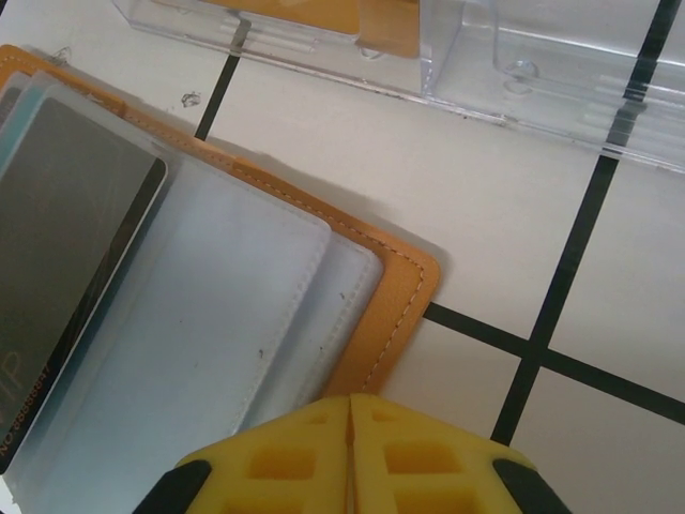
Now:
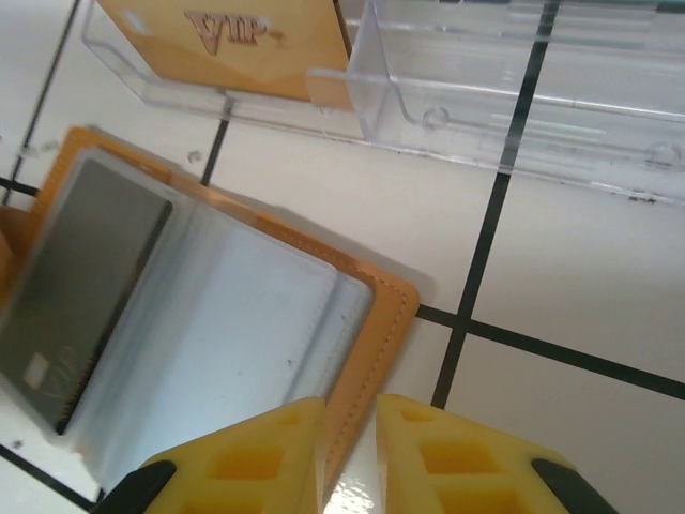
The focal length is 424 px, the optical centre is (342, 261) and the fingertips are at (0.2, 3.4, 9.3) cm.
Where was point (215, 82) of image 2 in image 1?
[226, 2]
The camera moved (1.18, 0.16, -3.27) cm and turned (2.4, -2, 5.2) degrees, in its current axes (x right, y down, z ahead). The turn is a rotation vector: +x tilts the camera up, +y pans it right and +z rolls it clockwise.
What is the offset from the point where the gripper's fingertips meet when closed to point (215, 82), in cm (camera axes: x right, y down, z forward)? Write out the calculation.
In image 1: (226, 2)
Lens distortion: small
Corrected for the turn = (226, 2) rotated by (-2.4, 2, -5.2) degrees = (223, 39)
Shift in y = 39 - 82 = -43 px
Pixels from centre = 39 - 261 = -222 px
Depth = (focal length · move down - pixels from centre · move ahead) / shift = (424 · 0.16 - (-222) · (-3.27)) / (-43) = (67.84 - 725.94) / (-43) = -658.1 / (-43) = 15.3 cm
Right of the camera = (x - centre x) · depth / focal length = (215 - 342) · 15.3 / 424 = -4.6 cm
Down from the camera = (y - centre y) · depth / focal length = (82 - 261) · 15.3 / 424 = -6.5 cm
Offset = (right, down, depth) - fingertips = (-4.6, -6.5, 15.3) - (0.2, 3.4, 9.3) = (-4.8, -9.9, 6.0) cm
Between the fingers? no
